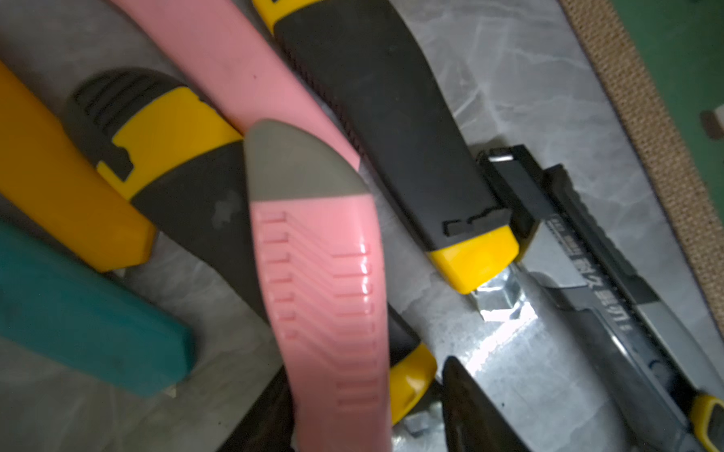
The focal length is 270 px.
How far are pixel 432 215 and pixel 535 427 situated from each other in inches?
3.58

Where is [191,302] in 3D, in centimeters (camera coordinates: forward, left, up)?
(9.9, 6.1, -2.6)

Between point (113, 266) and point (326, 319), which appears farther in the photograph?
point (113, 266)

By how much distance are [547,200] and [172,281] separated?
14.0cm

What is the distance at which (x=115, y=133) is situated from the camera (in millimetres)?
84

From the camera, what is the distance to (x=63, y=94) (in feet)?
0.324

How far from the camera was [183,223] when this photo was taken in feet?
0.278

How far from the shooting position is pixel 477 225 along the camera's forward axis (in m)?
0.093

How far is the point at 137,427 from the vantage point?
0.319 ft

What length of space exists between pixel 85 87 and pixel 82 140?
0.050 ft

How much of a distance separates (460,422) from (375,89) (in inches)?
3.89

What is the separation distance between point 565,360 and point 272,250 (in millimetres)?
121

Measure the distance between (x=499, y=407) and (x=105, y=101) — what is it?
168mm

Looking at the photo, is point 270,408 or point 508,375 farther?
point 508,375

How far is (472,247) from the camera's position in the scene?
93 millimetres

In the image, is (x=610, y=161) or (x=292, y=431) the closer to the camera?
(x=292, y=431)

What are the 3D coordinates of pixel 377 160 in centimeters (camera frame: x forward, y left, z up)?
(9.1, -0.6, 2.1)

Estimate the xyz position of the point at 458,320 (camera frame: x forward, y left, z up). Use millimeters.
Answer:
(106, -38, -35)

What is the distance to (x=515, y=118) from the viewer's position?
0.110 meters

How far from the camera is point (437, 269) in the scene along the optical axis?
0.327 feet

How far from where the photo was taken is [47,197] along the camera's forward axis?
0.089 metres
